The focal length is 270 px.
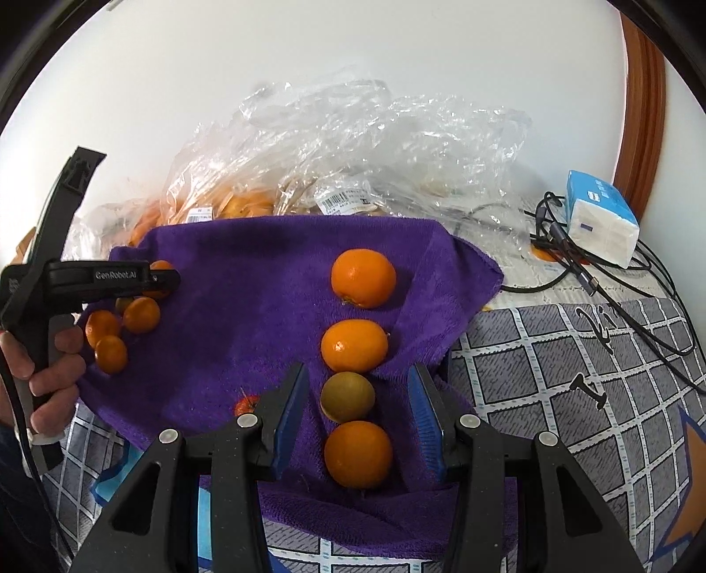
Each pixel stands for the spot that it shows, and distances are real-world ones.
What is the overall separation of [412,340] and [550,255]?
19.0 centimetres

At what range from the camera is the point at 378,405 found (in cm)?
13.5

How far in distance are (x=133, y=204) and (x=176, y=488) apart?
1.470 ft

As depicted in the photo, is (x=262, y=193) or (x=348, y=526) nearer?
(x=348, y=526)

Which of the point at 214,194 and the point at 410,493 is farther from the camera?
the point at 214,194

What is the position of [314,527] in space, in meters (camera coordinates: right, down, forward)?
(-0.016, 0.085, 0.074)

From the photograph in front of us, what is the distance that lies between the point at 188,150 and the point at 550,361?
0.427 m

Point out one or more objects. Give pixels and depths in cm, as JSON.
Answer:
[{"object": "checked table", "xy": [573, 352], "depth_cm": 13.8}, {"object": "greenish fruit", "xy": [347, 396], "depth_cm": 12.3}]

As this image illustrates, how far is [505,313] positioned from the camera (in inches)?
6.78

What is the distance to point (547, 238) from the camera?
0.231 m

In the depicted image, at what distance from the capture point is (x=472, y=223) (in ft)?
0.807

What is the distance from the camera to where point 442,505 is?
73 mm

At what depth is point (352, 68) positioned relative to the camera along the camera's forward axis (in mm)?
241

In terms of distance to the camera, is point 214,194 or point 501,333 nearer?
point 501,333

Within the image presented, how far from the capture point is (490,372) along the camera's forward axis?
0.483ft

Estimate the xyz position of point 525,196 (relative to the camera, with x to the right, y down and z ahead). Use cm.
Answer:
(23.3, -14.5, 30.7)

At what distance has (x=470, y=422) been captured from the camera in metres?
0.073

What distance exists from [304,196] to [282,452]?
0.757 ft
